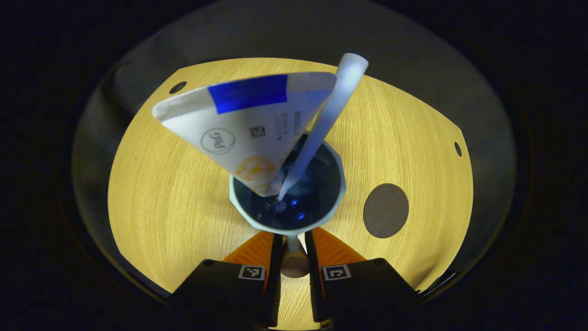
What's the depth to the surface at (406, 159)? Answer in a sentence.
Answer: Along the camera's viewing axis, the surface at (406, 159) is 0.249 m out.
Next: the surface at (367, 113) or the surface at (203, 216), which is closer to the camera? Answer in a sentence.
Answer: The surface at (367, 113) and the surface at (203, 216) differ in depth, and the closer of them is the surface at (203, 216).
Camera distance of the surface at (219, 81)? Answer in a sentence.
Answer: The scene depth at the surface at (219, 81) is 0.275 m.
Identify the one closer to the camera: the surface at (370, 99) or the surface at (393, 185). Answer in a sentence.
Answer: From the camera's viewpoint, the closer of the surface at (370, 99) and the surface at (393, 185) is the surface at (393, 185).
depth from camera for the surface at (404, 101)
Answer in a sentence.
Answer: The distance from the camera to the surface at (404, 101) is 0.294 m.
